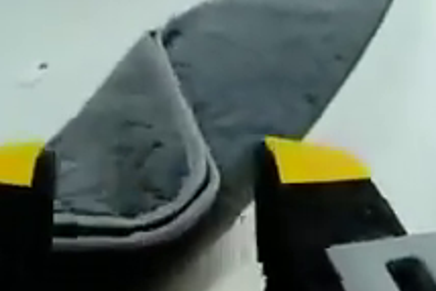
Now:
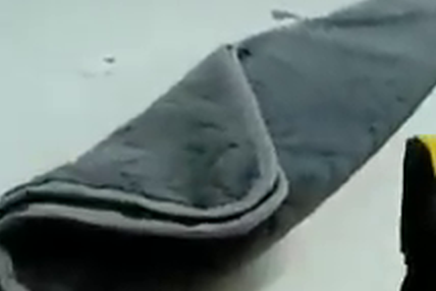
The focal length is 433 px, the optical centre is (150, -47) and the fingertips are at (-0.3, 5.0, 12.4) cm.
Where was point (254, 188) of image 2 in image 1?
[184, 187]
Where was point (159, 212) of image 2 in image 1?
[92, 227]
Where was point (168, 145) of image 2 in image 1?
[96, 151]
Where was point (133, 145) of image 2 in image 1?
[63, 157]
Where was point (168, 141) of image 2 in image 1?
[96, 147]
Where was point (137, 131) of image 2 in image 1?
[67, 140]
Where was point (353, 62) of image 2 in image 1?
[286, 22]
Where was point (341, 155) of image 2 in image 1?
[279, 129]
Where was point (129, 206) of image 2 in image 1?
[62, 226]
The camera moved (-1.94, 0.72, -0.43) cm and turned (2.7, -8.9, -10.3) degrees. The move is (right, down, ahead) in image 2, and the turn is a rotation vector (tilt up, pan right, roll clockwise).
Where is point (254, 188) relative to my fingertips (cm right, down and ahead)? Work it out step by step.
In image 1: (184, 187)
Lens distortion: too large to triangulate
Depth by eye ≈ 14.8 cm
Right of the camera ≈ 4.1 cm
Down from the camera ≈ 9.2 cm
Offset = (right, down, depth) - fingertips = (4.1, 9.2, 14.8) - (-0.3, 5.0, 12.4) = (4.4, 4.2, 2.4) cm
Would the fingertips close on that exact spot? no
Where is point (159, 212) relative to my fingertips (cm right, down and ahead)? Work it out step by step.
In image 1: (92, 227)
Lens distortion: too large to triangulate
Depth by eye ≈ 13.0 cm
Right of the camera ≈ 0.3 cm
Down from the camera ≈ 9.0 cm
Offset = (right, down, depth) - fingertips = (0.3, 9.0, 13.0) - (-0.3, 5.0, 12.4) = (0.6, 4.0, 0.6) cm
Would the fingertips close on that exact spot? no
